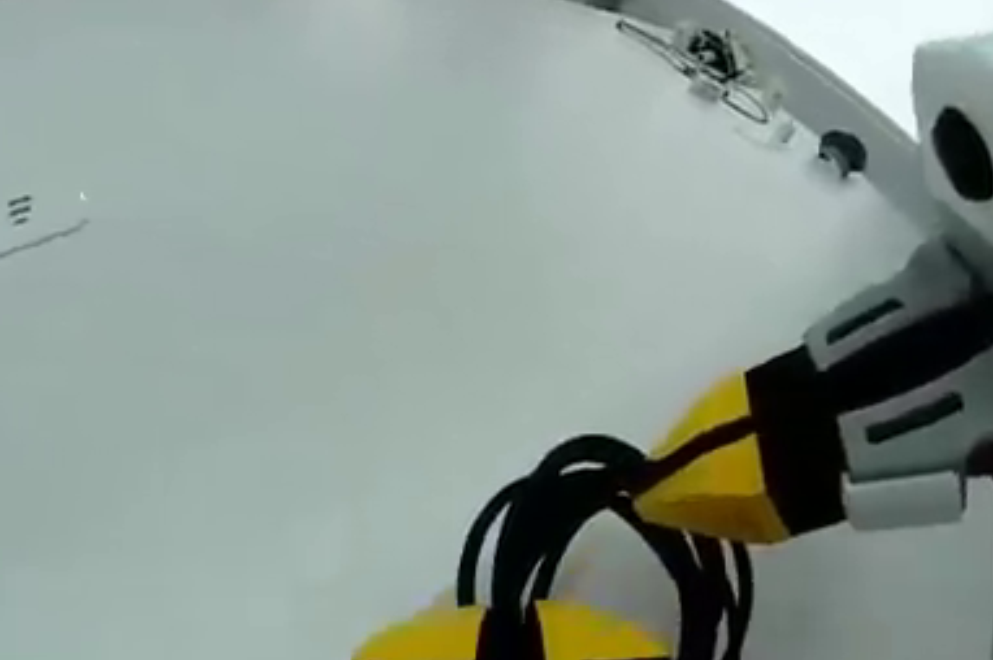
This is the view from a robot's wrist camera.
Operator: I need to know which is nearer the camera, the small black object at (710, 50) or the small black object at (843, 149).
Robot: small black object at (843, 149)
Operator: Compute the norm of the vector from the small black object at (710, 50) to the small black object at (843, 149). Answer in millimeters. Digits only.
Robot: 453
